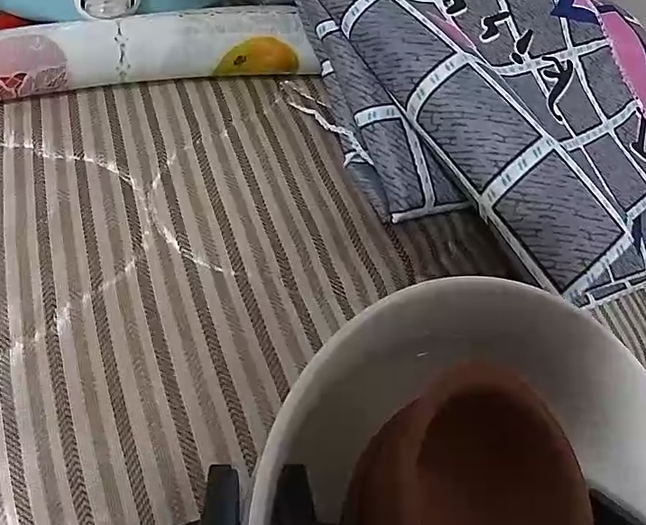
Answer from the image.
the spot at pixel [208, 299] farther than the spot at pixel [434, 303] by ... 53 mm.
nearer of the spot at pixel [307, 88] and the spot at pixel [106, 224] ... The spot at pixel [106, 224].
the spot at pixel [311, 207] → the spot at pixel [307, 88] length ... 78 mm.
